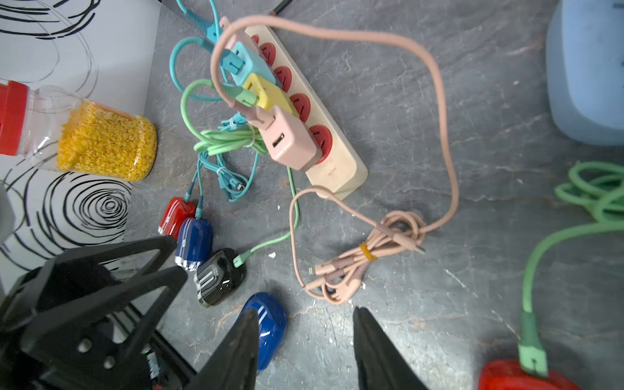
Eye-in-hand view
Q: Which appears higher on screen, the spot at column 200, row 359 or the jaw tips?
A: The jaw tips are higher in the image.
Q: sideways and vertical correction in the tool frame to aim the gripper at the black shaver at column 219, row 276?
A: Move 106 mm left and 116 mm down.
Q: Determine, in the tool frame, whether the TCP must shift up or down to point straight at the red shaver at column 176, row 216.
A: It's down.
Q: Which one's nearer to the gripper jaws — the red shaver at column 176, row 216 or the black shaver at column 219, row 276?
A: The black shaver is nearest.
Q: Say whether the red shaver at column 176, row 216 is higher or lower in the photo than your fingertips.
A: The red shaver at column 176, row 216 is higher in the photo.
